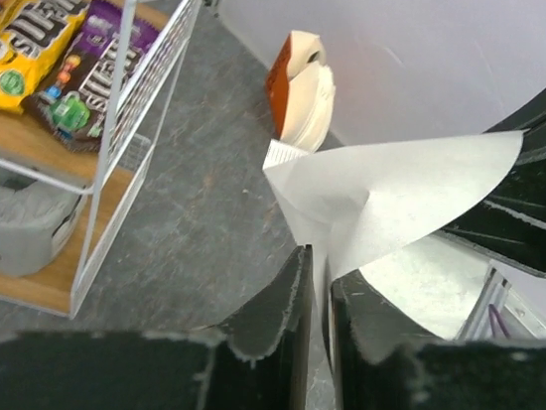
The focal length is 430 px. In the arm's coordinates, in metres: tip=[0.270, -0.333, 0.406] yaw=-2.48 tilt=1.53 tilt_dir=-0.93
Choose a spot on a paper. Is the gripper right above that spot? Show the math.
Paper: at (366, 197)
Spot straight below the gripper: (320, 256)
Error right in the picture ≈ 0.004 m
Error up in the picture ≈ 0.010 m
Picture right, in the arm's axes = (cos(yaw), sin(yaw)) = (cos(-2.48), sin(-2.48)) = (-0.789, -0.614)
Picture up, in the arm's axes = (-sin(yaw), cos(yaw)) = (0.614, -0.789)
Move = error right × picture right + error up × picture up = 0.004 × (-0.789, -0.614) + 0.010 × (0.614, -0.789) = (0.003, -0.010) m
Goal = tip + move = (0.270, -0.333) + (0.003, -0.010) = (0.273, -0.343) m
Length of the move = √(0.003² + (-0.010)²) = 0.010 m
Lined up (within 0.02 m)? 0.010 < 0.02, so yes
